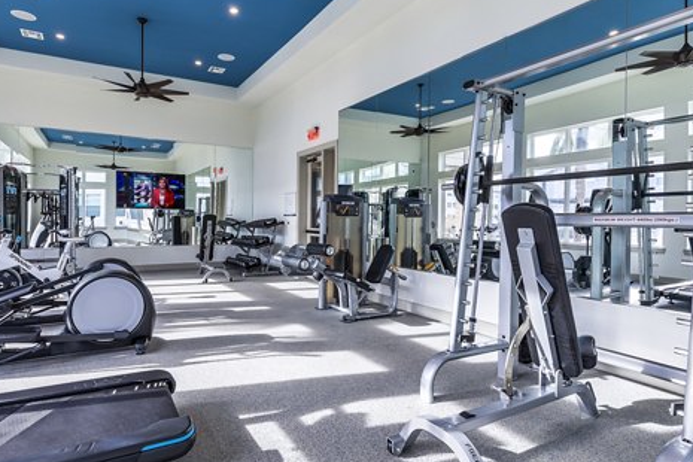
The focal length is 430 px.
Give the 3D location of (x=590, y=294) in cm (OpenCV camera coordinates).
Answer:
(195, 51, 357)

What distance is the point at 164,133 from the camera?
345 inches

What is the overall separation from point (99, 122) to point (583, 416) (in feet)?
29.4

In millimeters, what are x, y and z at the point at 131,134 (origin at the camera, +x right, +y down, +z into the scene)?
(-4386, -1959, 8426)

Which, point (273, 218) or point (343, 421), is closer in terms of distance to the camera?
point (343, 421)

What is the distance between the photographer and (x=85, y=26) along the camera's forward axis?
20.1ft

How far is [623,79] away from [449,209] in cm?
208

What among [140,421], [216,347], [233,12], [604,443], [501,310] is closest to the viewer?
[140,421]

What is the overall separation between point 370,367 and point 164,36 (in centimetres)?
611

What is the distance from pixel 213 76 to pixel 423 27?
5.04 m

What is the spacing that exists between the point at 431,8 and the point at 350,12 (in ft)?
3.42

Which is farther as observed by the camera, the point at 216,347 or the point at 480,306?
the point at 480,306

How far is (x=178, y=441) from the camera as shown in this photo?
1.70 meters

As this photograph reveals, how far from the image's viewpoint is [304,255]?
4.76 m

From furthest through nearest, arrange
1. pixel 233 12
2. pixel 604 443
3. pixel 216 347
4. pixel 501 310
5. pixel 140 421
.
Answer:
pixel 233 12 → pixel 216 347 → pixel 501 310 → pixel 604 443 → pixel 140 421

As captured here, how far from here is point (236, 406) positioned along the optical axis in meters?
2.43

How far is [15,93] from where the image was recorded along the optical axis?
7.33 m

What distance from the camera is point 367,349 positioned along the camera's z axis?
3.61 meters

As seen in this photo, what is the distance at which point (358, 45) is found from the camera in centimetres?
642

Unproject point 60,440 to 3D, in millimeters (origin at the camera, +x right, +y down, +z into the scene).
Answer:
(-1149, 838, 1648)

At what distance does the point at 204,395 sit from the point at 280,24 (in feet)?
18.2

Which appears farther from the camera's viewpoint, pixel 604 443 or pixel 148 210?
pixel 148 210

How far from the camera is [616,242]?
12.2 ft
